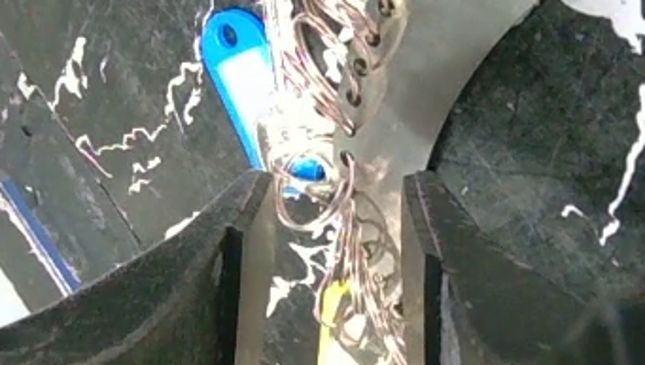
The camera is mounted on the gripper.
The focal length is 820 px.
Of point (180,72) and point (303,140), the lower depth value goes to point (303,140).
Of point (182,114) and point (82,330), the lower depth value goes to point (82,330).
Of point (176,86) and point (156,301), the lower depth value goes to point (156,301).
Straight-line distance, point (577,176) to point (180,72): 119 millimeters.
In camera coordinates, point (577,176) has a depth of 153 millimeters.
distance from point (82,330) to point (176,86) is roughly 160 millimeters
Measured point to point, point (303,140) and point (156,301) are 112 millimeters apart.
